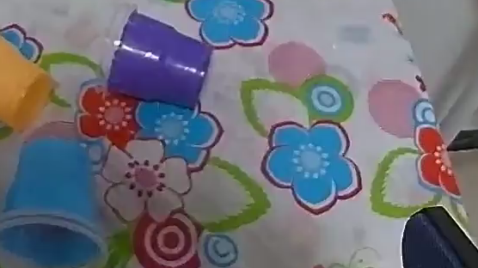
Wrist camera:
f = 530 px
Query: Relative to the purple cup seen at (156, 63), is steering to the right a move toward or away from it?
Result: away from
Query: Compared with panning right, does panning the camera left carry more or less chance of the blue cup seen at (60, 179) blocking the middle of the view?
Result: more
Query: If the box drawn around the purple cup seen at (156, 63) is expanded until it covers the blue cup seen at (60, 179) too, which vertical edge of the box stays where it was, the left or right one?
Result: right
